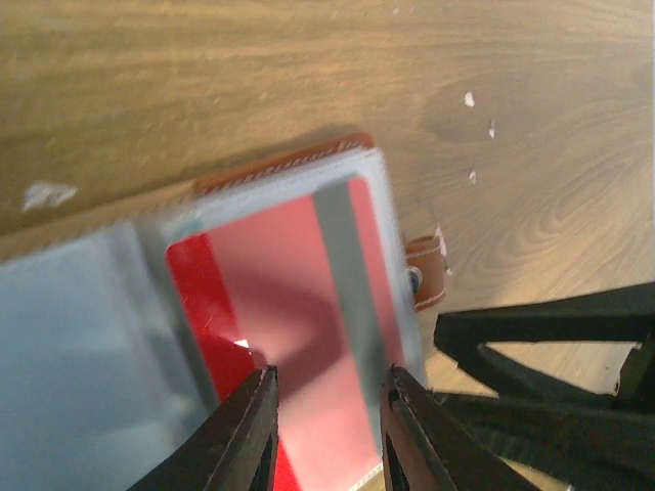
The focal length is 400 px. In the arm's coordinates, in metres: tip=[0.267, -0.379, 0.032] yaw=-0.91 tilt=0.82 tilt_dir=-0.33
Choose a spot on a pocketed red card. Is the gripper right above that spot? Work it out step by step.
Pocketed red card: at (282, 286)
Going straight down, the gripper lands at: (306, 384)
Error right in the picture ~ -0.007 m
Error up in the picture ~ 0.025 m
Picture right, in the arm's axes = (cos(yaw), sin(yaw)) = (cos(-0.91), sin(-0.91)) = (0.614, -0.790)
Picture up, in the arm's axes = (-sin(yaw), cos(yaw)) = (0.790, 0.614)
Move = error right * picture right + error up * picture up = -0.007 * (0.614, -0.790) + 0.025 * (0.790, 0.614) = (0.015, 0.021) m
New position = tip + move = (0.267, -0.379) + (0.015, 0.021) = (0.282, -0.358) m
Distance to move = sqrt(0.015**2 + 0.021**2) = 0.026 m
Lined up (within 0.02 m)? 0.026 >= 0.02, so no
